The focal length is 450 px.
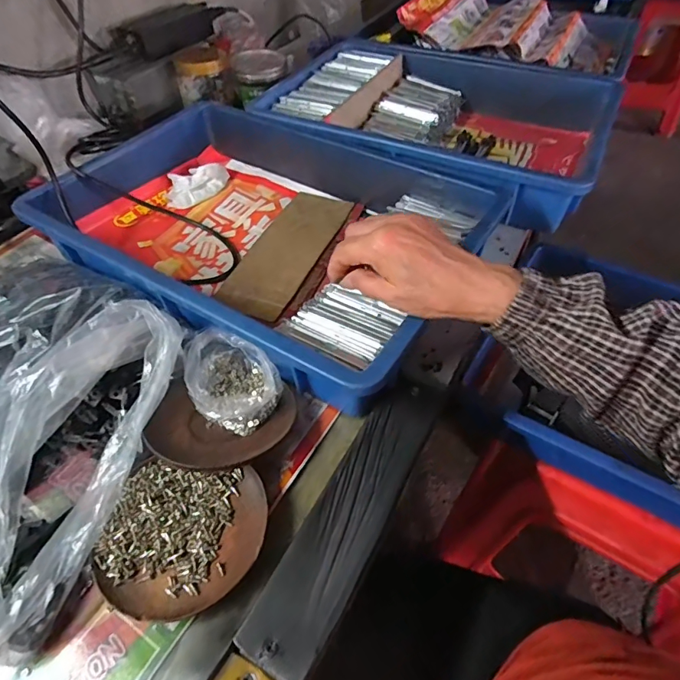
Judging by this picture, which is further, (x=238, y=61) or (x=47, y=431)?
(x=238, y=61)

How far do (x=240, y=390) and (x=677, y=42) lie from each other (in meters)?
2.720

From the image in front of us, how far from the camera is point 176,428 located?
346 millimetres

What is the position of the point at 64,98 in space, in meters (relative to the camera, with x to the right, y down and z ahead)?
(-0.378, -0.331, 0.619)

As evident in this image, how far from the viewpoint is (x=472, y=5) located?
824 mm

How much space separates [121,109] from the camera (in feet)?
2.105

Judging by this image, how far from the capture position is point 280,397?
376mm

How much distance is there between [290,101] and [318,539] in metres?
0.563

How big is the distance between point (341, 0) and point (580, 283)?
33.48 inches

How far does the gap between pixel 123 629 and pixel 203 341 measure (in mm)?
205

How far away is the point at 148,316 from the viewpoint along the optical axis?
36.2cm

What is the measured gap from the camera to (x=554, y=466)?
18.94 inches

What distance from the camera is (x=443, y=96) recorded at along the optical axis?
677mm

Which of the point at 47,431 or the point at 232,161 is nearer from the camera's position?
the point at 47,431

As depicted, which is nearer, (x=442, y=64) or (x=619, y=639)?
(x=619, y=639)

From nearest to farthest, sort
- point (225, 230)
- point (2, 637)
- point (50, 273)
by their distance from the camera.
point (2, 637), point (50, 273), point (225, 230)

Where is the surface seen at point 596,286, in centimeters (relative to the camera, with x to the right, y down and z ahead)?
(16.9, -3.5, 29.7)

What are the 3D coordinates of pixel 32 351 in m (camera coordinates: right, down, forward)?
(-0.267, 0.010, 0.392)

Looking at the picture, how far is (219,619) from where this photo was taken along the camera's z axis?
0.284m

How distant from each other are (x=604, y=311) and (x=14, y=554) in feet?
1.361

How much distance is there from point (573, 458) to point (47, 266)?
55.0 cm

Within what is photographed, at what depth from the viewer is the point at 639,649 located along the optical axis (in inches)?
14.22

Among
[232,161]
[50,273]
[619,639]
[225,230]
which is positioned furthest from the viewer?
[232,161]
